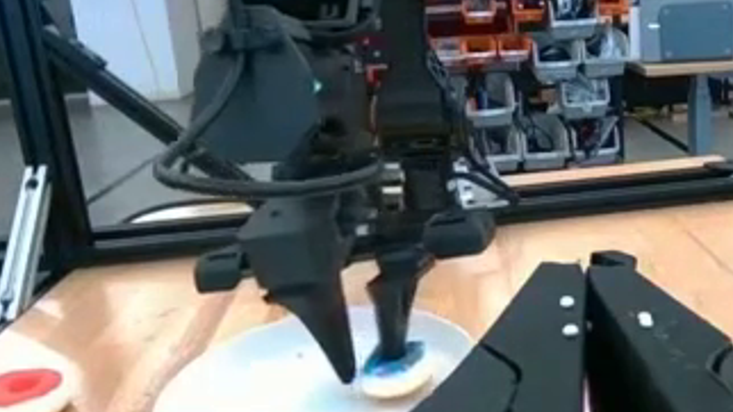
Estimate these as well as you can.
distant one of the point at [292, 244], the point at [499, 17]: point at [499, 17]
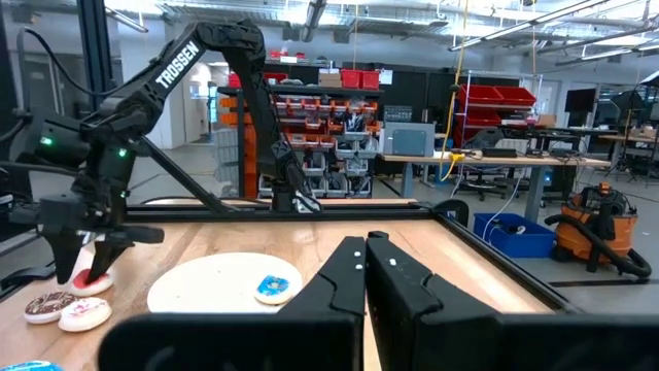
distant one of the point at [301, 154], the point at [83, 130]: point at [301, 154]
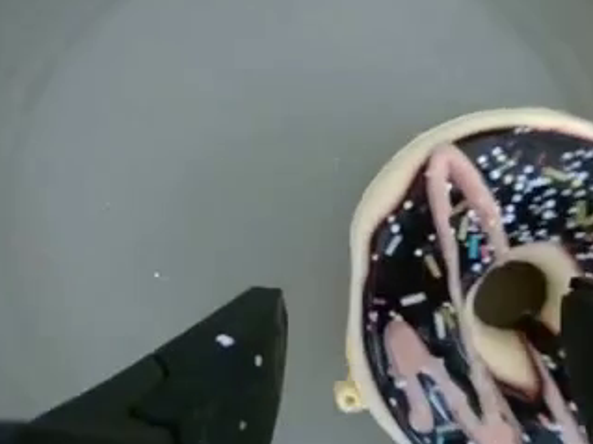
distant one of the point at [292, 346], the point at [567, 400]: point at [292, 346]
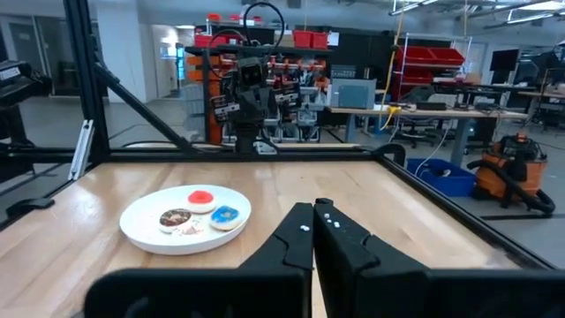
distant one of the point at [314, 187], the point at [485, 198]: point at [485, 198]
